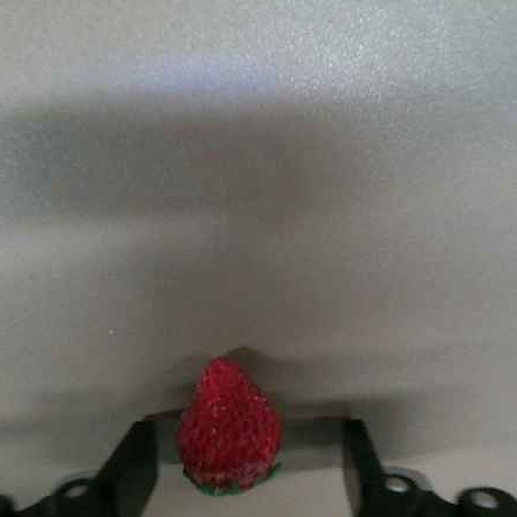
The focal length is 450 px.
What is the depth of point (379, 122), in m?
0.118
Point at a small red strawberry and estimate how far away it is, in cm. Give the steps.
Position in the image: (231, 426)
Endpoints: (186, 473), (263, 395)
Apparent size = sqrt((263 - 186)^2 + (473 - 395)^2) = 110 px
True size: about 3.2 cm
Depth = focal length * true size / apparent size = 450 * 3.2 / 110 = 13.1 cm
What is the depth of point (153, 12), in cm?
10.9
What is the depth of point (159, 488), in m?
0.161
